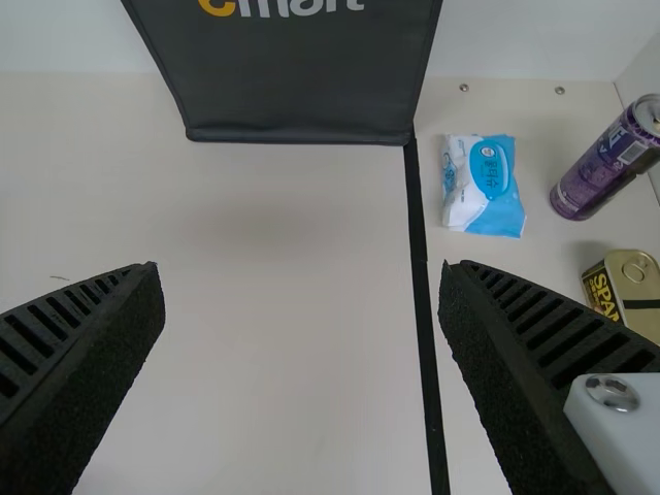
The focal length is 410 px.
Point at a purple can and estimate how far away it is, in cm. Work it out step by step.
Position in the image: (603, 169)
Edges: (594, 141), (635, 178)
Size in pixels = sqrt((635 - 594)^2 + (178 - 141)^2) = 55 px
True size ≈ 5.4 cm
Distance = focal length * true size / size in pixels = 410 * 5.4 / 55 = 40.3 cm
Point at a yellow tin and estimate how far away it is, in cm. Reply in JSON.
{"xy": [623, 289], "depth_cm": 41.2}
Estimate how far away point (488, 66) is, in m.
0.581
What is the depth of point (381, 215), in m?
0.494
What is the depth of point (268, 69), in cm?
42.9
